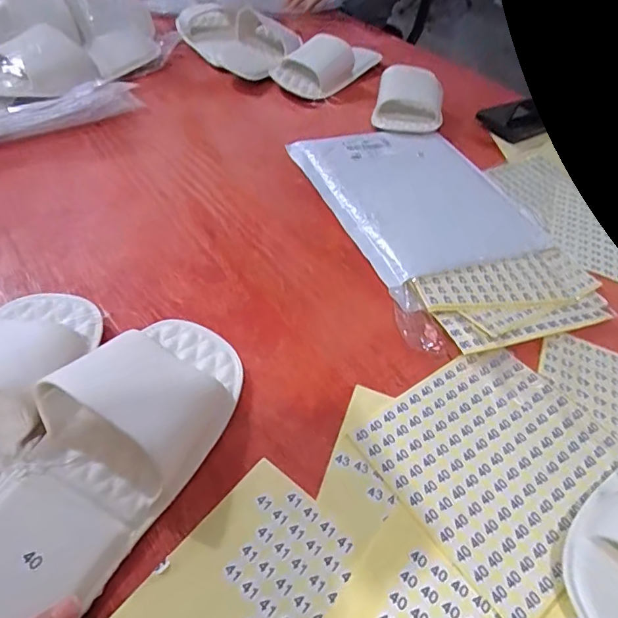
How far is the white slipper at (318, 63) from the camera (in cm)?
75.3
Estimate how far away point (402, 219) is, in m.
0.552
